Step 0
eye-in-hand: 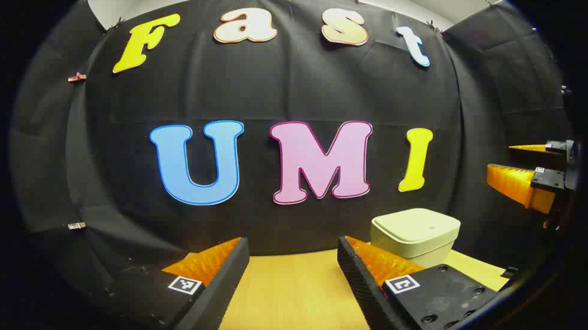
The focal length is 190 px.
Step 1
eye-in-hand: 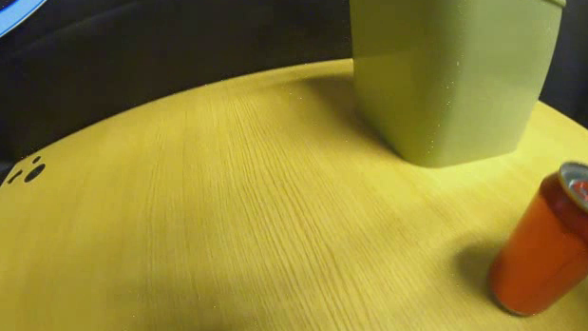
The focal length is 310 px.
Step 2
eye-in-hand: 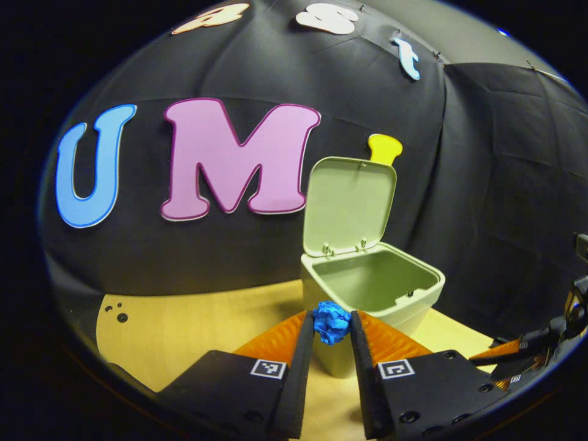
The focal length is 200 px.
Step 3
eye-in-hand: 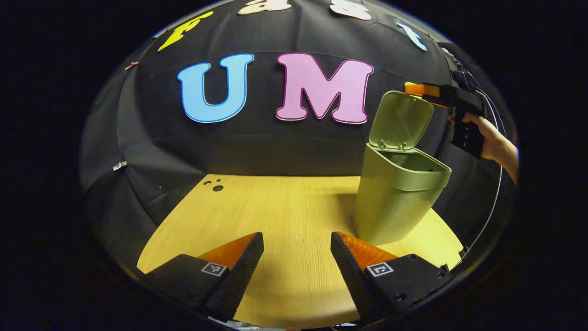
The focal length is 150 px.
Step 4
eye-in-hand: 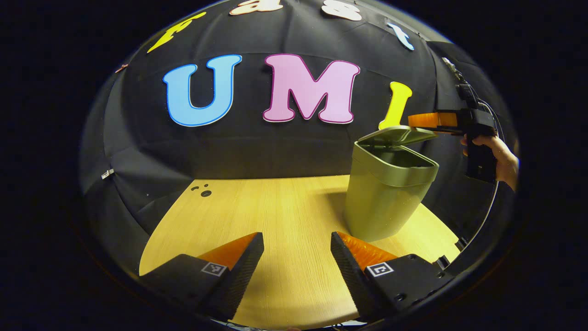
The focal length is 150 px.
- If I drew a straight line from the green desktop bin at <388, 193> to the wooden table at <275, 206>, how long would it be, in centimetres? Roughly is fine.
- about 40 cm
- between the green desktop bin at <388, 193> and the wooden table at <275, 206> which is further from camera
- the wooden table
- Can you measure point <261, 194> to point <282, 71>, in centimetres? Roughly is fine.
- about 55 cm
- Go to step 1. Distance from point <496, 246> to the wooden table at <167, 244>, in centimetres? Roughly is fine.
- about 29 cm
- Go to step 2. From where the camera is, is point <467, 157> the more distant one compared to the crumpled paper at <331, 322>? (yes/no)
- yes
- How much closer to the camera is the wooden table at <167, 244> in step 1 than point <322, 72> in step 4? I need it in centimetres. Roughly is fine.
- 15 cm
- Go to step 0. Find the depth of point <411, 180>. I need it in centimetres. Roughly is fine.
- about 66 cm
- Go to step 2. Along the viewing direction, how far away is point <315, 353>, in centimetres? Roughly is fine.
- about 36 cm
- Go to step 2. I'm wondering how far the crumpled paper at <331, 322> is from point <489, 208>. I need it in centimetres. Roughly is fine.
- about 75 cm
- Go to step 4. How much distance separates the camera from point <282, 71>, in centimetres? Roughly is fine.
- about 38 cm
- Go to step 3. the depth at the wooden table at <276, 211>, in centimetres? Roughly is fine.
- about 51 cm
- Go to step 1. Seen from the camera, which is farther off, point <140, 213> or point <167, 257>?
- point <140, 213>
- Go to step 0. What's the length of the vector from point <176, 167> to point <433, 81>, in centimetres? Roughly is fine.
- about 114 cm
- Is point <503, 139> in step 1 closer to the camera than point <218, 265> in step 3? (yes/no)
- no
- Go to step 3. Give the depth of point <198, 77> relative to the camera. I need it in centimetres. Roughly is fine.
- about 36 cm
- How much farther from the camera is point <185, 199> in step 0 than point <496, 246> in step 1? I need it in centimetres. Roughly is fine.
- 37 cm
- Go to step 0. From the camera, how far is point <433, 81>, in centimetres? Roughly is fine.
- about 62 cm
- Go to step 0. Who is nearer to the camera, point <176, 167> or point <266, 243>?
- point <176, 167>
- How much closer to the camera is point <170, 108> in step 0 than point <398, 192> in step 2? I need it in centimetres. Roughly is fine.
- 8 cm
